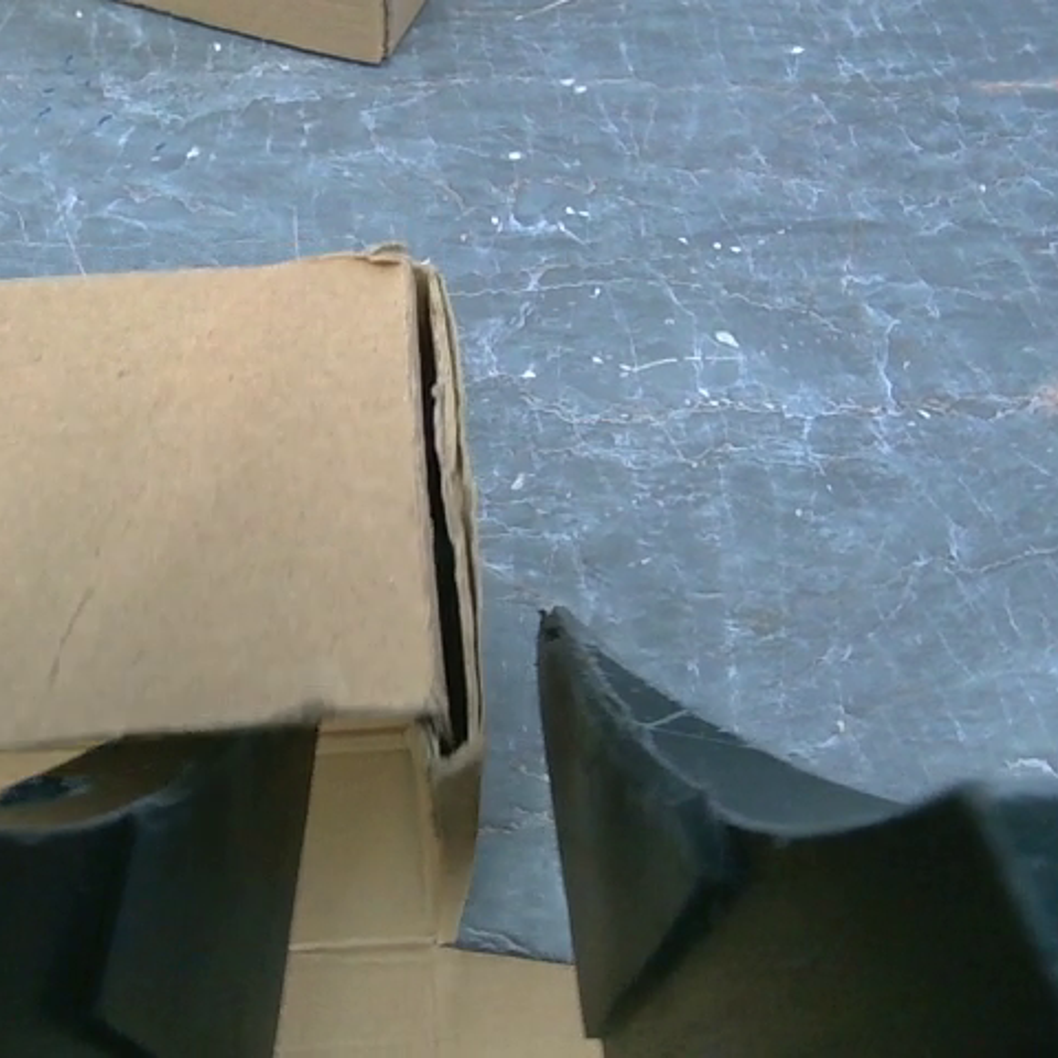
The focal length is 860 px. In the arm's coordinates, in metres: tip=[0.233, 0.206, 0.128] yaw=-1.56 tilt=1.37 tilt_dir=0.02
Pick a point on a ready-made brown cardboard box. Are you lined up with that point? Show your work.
Ready-made brown cardboard box: at (54, 516)
Spot straight below the gripper: (427, 629)
Offset right in the picture ~ -0.035 m
Offset up in the picture ~ -0.014 m (measured in the arm's xy plane; from this camera angle, the point appears above the landing spot)
Picture right, in the arm's axes = (cos(yaw), sin(yaw)) = (cos(-1.56), sin(-1.56)) = (0.011, -1.000)
Picture up, in the arm's axes = (-sin(yaw), cos(yaw)) = (1.000, 0.011)
Move = offset right * picture right + offset up * picture up = -0.035 * (0.011, -1.000) + (-0.014) * (1.000, 0.011) = (-0.014, 0.035) m
New position = tip + move = (0.233, 0.206) + (-0.014, 0.035) = (0.219, 0.241) m
Distance to move = sqrt((-0.014)**2 + 0.035**2) = 0.038 m
Lined up (within 0.02 m)? 0.038 >= 0.02, so no
